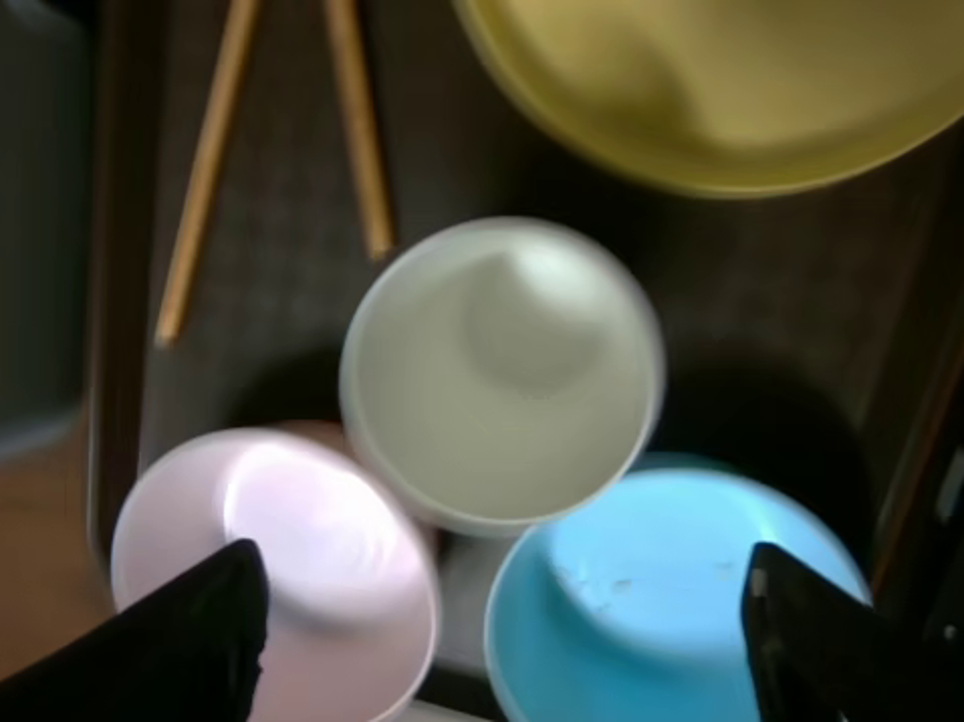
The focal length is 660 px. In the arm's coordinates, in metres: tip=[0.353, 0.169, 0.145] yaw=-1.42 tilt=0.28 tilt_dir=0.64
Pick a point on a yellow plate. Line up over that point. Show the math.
Yellow plate: at (725, 97)
Where the gripper would land: (551, 386)
Error right in the image ≈ 0.054 m
Error up in the image ≈ 0.098 m
Image right, in the arm's axes = (cos(yaw), sin(yaw)) = (cos(-1.42), sin(-1.42)) = (0.150, -0.989)
Image up, in the arm's axes = (-sin(yaw), cos(yaw)) = (0.989, 0.150)
Move = error right × image right + error up × image up = 0.054 × (0.150, -0.989) + 0.098 × (0.989, 0.150) = (0.105, -0.039) m
Goal = tip + move = (0.353, 0.169) + (0.105, -0.039) = (0.458, 0.130) m
Distance to move = √(0.105² + (-0.039)²) = 0.112 m
Already lined up (within 0.02 m)? 0.112 ≥ 0.02, so no
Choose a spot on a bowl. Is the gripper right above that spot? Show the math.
Bowl: at (505, 351)
Where the gripper would land: (551, 386)
Error right in the image ≈ -0.017 m
Error up in the image ≈ 0.012 m
Image right, in the arm's axes = (cos(yaw), sin(yaw)) = (cos(-1.42), sin(-1.42)) = (0.150, -0.989)
Image up, in the arm's axes = (-sin(yaw), cos(yaw)) = (0.989, 0.150)
Move = error right × image right + error up × image up = -0.017 × (0.150, -0.989) + 0.012 × (0.989, 0.150) = (0.009, 0.019) m
Goal = tip + move = (0.353, 0.169) + (0.009, 0.019) = (0.362, 0.188) m
Distance to move = √(0.009² + 0.019²) = 0.021 m
Lined up (within 0.02 m)? 0.021 ≥ 0.02, so no
